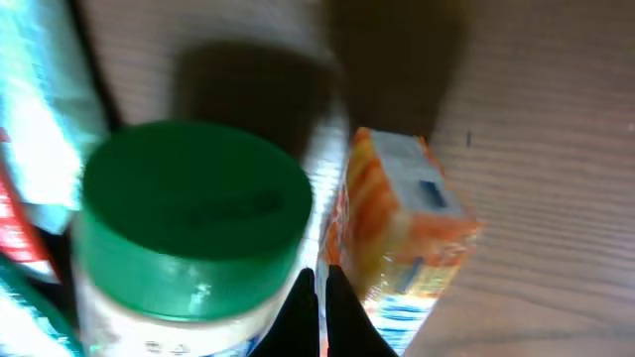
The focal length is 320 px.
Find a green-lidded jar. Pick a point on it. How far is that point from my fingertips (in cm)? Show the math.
Where the fingertips would meet: pixel (313, 295), depth ≈ 9.5 cm
Green-lidded jar: pixel (189, 231), depth ≈ 7.4 cm
Ahead = object depth - fingertip depth = 7.4 - 9.5 = -2.1 cm
Right of the fingertips ≈ -2.9 cm
Down from the fingertips ≈ -2.2 cm
Distance = √(ahead² + right² + down²) = √((-2.1)² + (-2.9)² + (-2.2)²) = 4.2 cm
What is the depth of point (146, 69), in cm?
11.4
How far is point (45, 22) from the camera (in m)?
0.095
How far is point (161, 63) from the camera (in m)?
0.113
